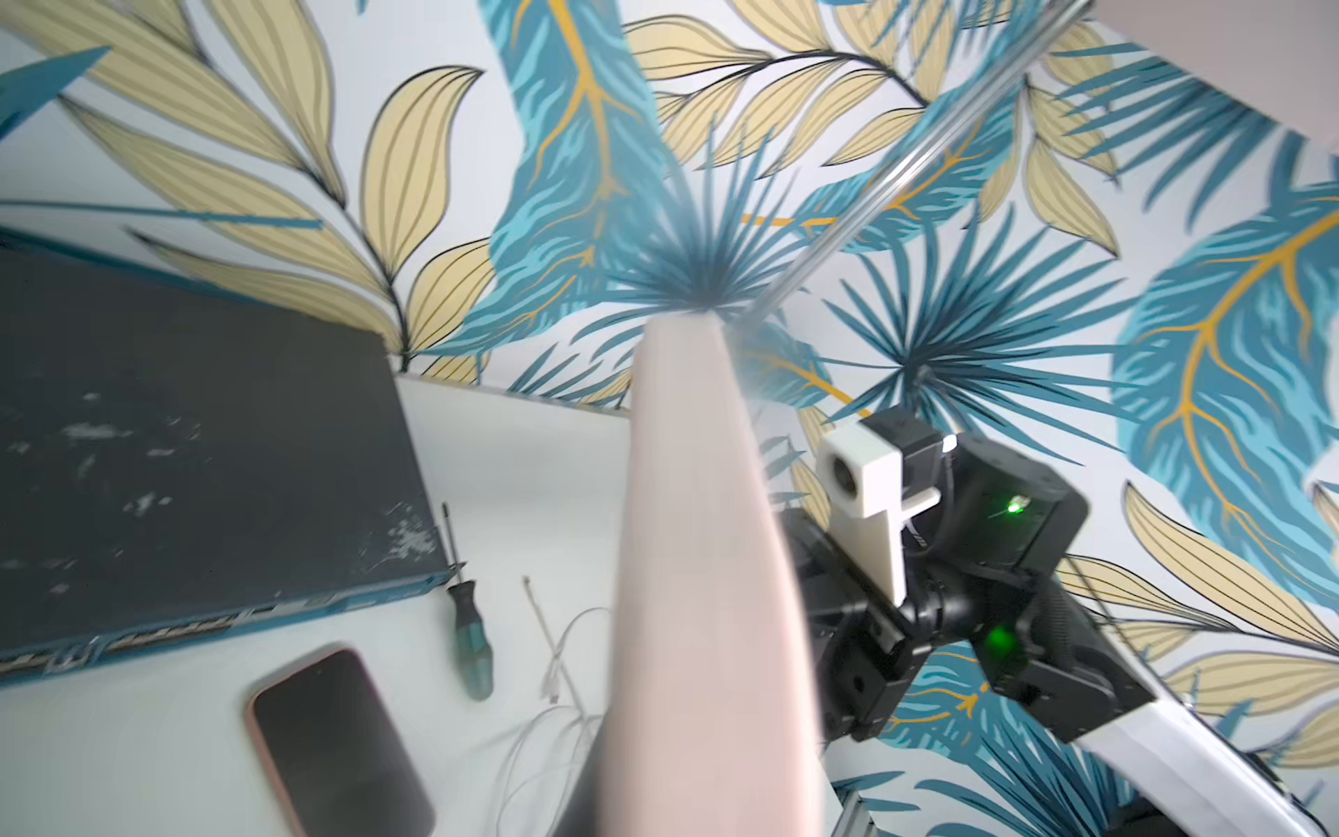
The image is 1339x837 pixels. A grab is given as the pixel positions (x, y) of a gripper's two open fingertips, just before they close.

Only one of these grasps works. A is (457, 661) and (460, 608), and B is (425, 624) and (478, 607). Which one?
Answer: B

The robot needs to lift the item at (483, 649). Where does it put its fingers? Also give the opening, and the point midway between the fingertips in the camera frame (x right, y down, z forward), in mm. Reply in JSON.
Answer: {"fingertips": [[435, 681], [501, 665]], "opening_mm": 66, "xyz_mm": [-184, 223, 435]}

